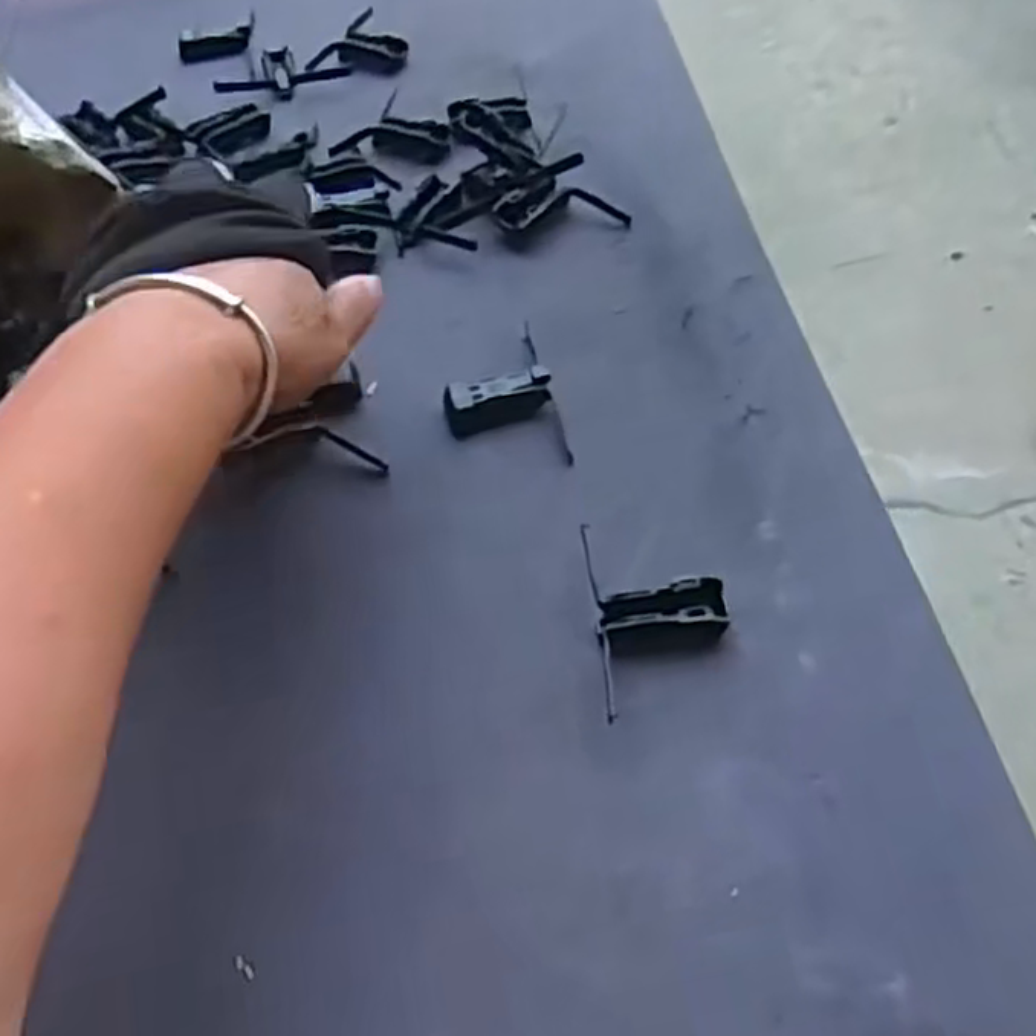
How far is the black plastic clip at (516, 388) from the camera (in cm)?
46.4
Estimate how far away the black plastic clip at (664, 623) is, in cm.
38.8
